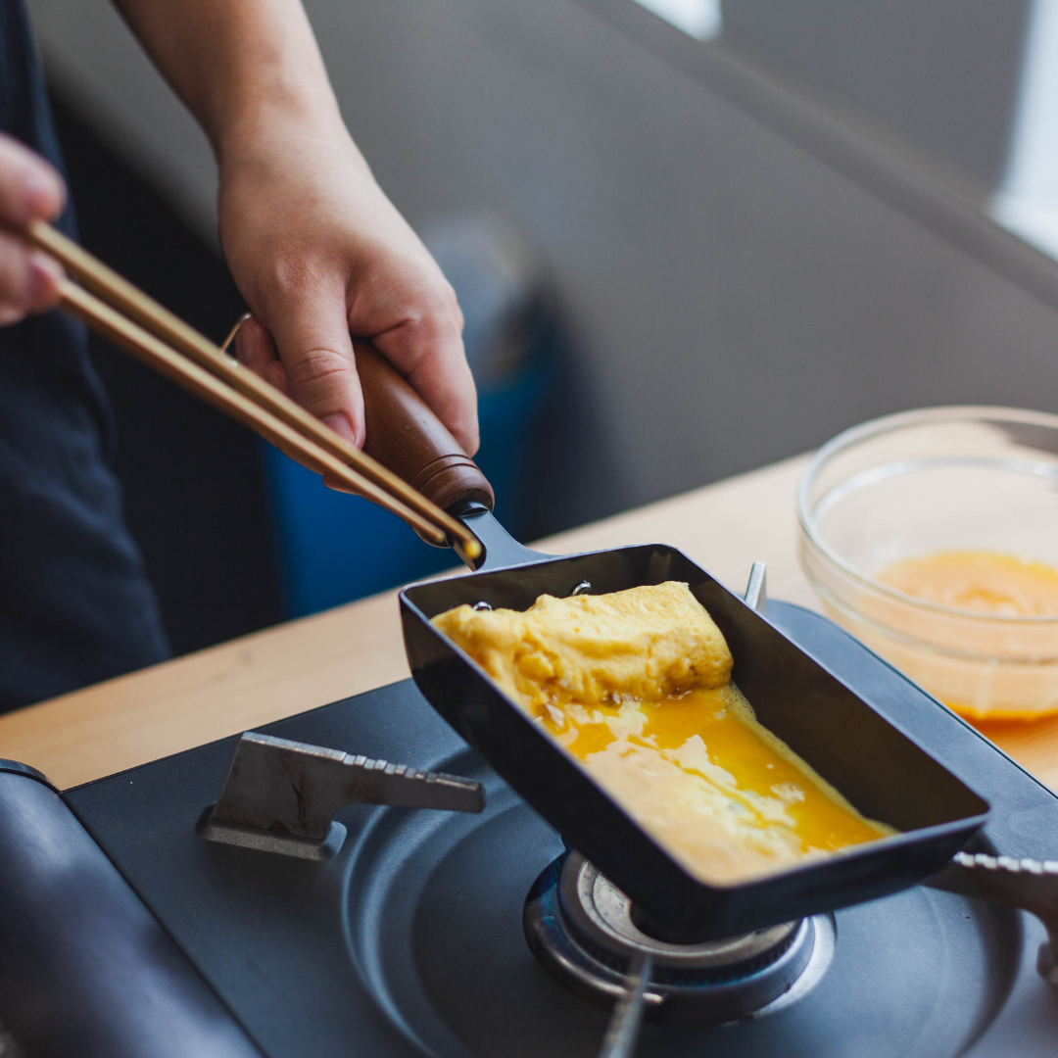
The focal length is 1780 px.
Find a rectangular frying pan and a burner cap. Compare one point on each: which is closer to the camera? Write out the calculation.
Rectangular frying pan: at (755, 671), depth ~ 60.7 cm
Burner cap: at (679, 973), depth ~ 55.0 cm
Compare the depths: 55.0 < 60.7
Closer to the camera: burner cap
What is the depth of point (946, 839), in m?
0.509
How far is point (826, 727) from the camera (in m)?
0.578
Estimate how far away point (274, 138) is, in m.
0.776
